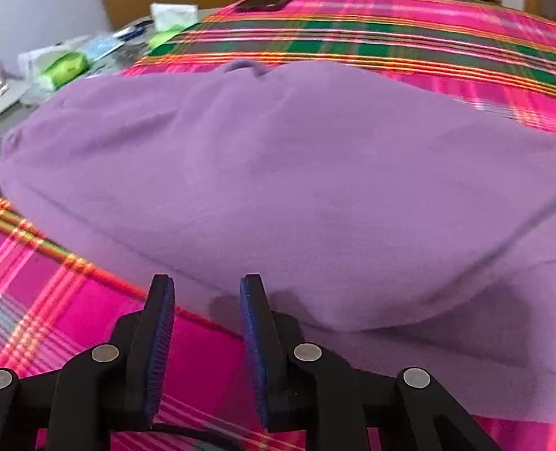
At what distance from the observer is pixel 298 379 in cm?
7.9

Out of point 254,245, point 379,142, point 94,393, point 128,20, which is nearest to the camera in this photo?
point 94,393

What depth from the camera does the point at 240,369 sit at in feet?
0.486

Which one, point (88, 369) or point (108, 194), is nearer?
point (88, 369)

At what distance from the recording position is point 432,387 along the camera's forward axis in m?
0.072

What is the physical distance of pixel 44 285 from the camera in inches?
7.38

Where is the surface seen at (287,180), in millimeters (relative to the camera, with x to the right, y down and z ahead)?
(5, -23, 181)

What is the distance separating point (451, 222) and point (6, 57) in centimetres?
160.3

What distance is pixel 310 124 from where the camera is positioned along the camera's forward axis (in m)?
0.198

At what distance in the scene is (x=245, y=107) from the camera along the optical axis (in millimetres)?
216

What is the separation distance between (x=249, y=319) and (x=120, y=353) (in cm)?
3.8

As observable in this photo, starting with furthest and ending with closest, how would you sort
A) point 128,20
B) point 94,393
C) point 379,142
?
1. point 128,20
2. point 379,142
3. point 94,393

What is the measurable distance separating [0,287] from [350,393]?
0.236 m

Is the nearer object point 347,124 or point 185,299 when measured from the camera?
point 185,299

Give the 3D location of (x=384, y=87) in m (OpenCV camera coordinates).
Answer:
(0.073, -0.087, 0.215)

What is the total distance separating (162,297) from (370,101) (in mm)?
171

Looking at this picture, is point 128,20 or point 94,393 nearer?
point 94,393

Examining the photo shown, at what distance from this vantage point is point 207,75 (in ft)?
0.859

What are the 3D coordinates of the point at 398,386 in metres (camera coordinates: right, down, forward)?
(0.029, 0.037, 0.074)

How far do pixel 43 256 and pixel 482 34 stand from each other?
0.533m

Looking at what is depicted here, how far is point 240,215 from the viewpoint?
173 mm

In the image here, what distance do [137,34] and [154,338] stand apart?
3.532 ft

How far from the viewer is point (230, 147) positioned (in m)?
0.203
